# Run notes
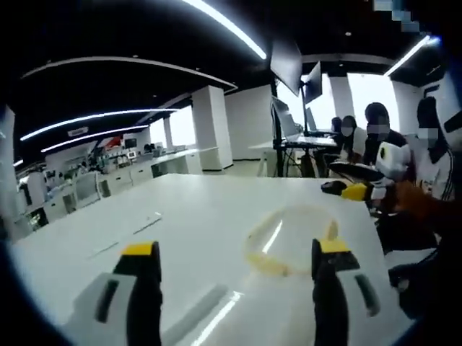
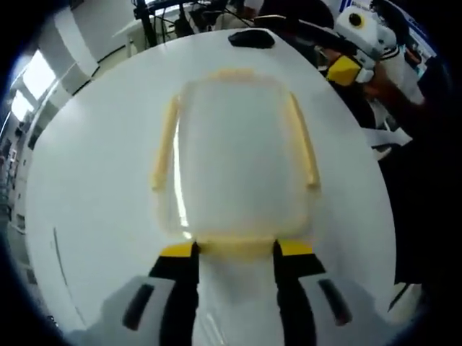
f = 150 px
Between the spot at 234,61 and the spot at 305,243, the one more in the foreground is the spot at 305,243.
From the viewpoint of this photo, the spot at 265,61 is 0.208 m away.
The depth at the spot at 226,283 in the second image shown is 0.108 m.
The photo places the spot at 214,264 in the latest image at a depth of 0.114 m.
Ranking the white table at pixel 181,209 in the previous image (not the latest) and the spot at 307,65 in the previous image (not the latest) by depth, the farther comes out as the spot at 307,65 in the previous image (not the latest).
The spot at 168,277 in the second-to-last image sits 0.202 m from the camera.
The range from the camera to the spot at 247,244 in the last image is 0.120 m.
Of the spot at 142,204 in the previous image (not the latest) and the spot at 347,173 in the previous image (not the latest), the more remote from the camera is the spot at 142,204 in the previous image (not the latest).
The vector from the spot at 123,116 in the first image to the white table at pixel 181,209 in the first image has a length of 5.700 m.
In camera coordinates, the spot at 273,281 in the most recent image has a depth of 0.107 m.
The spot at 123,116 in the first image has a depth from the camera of 4.152 m.
